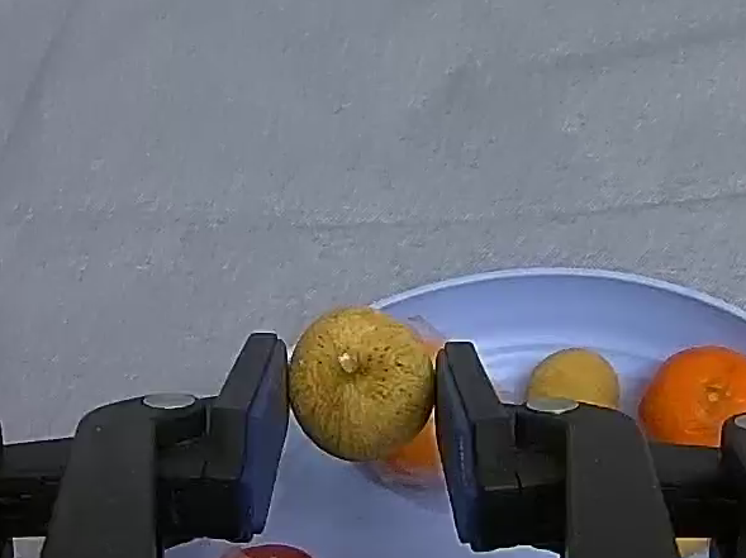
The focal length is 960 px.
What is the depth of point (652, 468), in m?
0.085
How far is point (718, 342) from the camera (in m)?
0.253
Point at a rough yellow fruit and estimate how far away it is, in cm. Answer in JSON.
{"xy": [361, 373], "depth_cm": 13.3}
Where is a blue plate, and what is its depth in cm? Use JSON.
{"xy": [389, 551], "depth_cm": 24.0}
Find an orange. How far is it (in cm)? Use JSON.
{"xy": [706, 385], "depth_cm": 23.2}
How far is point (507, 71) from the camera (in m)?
0.384
